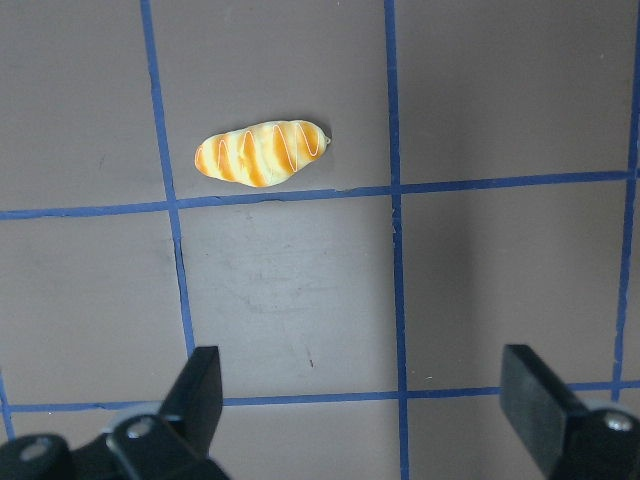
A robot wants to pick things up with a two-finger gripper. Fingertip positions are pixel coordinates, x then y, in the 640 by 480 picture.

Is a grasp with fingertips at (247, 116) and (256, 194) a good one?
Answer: Yes

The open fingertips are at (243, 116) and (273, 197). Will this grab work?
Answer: Yes

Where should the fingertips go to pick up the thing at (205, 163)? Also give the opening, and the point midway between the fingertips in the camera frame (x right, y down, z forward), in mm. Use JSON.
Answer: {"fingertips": [[261, 112], [266, 194]], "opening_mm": 83, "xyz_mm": [-65, -86, 478]}

